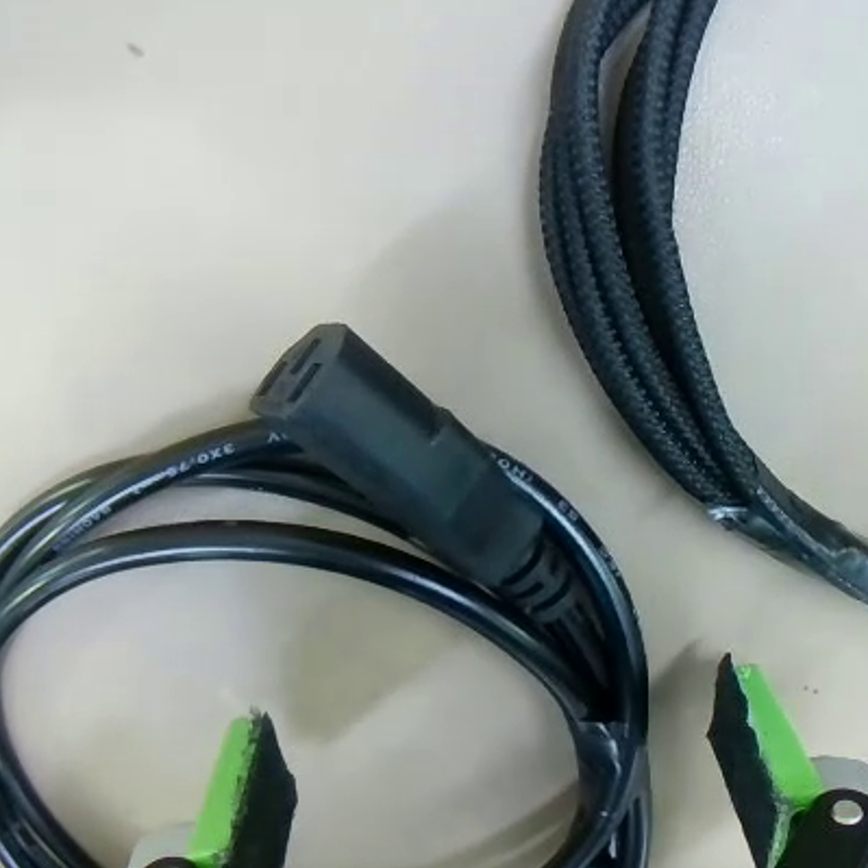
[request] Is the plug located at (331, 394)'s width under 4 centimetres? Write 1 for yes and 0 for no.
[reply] 1
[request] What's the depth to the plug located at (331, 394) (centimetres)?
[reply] 9.9
